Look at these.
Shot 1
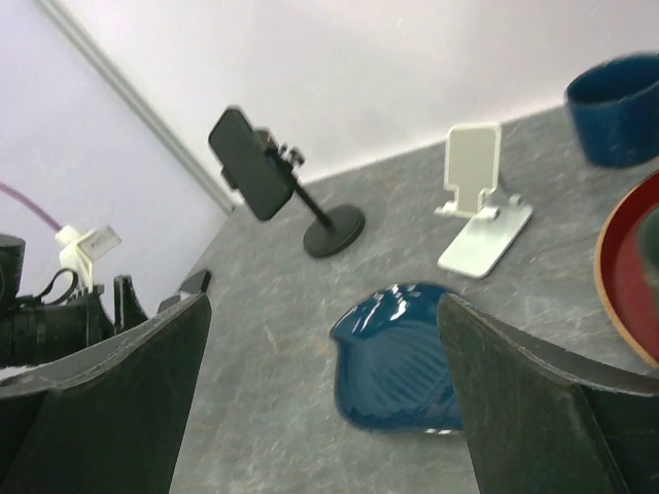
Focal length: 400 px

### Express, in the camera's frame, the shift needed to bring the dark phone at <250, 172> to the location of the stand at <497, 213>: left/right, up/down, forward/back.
11 inches to the right / 3 inches down / 5 inches back

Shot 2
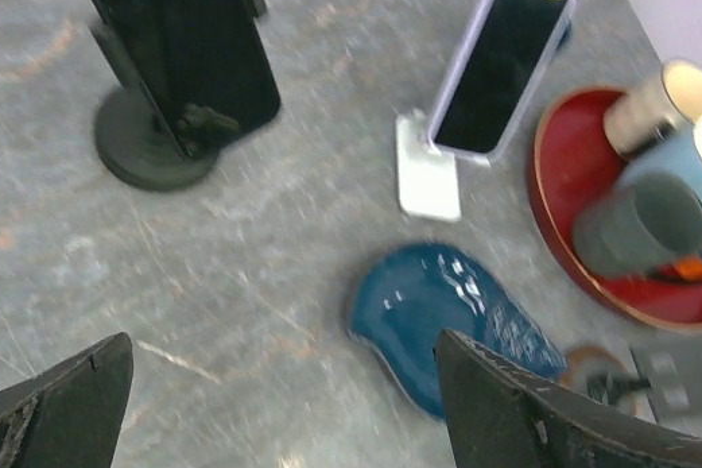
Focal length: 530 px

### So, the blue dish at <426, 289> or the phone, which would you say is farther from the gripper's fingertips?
the blue dish

